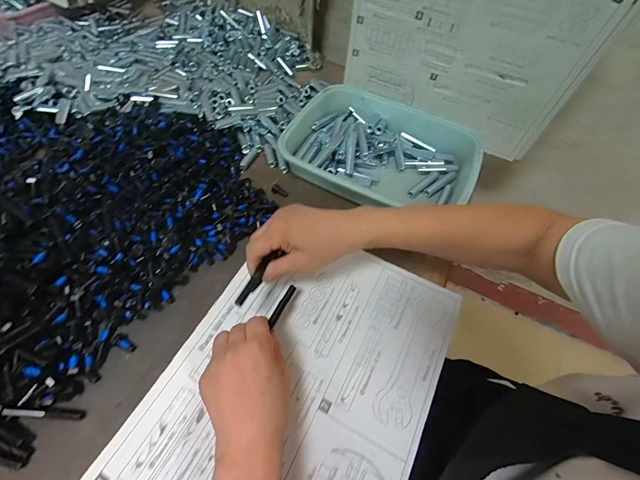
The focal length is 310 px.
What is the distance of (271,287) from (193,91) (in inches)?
16.75

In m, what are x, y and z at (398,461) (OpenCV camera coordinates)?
(0.080, 0.226, 0.315)

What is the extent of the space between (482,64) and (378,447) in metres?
0.582

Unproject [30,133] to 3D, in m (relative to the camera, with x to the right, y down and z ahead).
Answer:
(-0.513, -0.188, 0.547)

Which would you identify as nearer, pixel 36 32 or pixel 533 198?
pixel 36 32

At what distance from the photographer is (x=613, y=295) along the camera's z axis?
23.5 centimetres

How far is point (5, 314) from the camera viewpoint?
347 millimetres

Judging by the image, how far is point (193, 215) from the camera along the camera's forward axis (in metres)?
0.456

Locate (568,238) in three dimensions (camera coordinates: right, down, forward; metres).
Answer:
(0.227, -0.002, 0.281)

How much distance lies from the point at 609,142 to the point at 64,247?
1.013 meters

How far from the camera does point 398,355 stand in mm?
370

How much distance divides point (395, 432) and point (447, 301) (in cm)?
16.8

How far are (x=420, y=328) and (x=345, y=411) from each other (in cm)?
13.3

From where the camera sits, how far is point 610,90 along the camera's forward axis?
62.3 centimetres

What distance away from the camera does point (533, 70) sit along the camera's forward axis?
1.586 ft

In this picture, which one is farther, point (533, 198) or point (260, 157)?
point (533, 198)

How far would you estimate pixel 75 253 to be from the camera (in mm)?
391

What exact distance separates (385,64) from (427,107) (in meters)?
0.117

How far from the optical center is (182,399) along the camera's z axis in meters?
0.333

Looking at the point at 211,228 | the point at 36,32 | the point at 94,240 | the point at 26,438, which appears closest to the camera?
the point at 26,438

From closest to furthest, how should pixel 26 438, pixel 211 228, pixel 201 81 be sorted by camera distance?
1. pixel 26 438
2. pixel 211 228
3. pixel 201 81

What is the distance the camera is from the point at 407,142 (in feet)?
1.964
